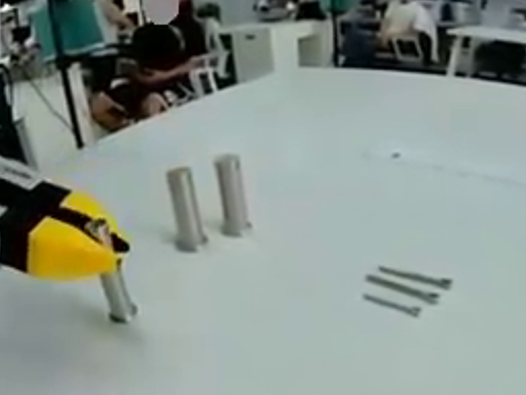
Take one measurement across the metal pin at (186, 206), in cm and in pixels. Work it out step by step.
True size ≈ 6.7 cm
Edge pixels: (180, 167), (193, 250)
Size in pixels = √((193 − 180)² + (250 − 167)²) = 84 px
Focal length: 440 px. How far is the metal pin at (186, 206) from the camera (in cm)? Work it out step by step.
Distance from the camera = focal length × true size / size in pixels = 440 × 6.7 / 84 = 35.1 cm
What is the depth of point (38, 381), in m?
0.237
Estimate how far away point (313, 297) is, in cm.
28.0
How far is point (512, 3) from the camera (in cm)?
366.9
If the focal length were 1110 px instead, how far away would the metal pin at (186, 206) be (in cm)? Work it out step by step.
Distance from the camera = focal length × true size / size in pixels = 1110 × 6.7 / 84 = 88.5 cm
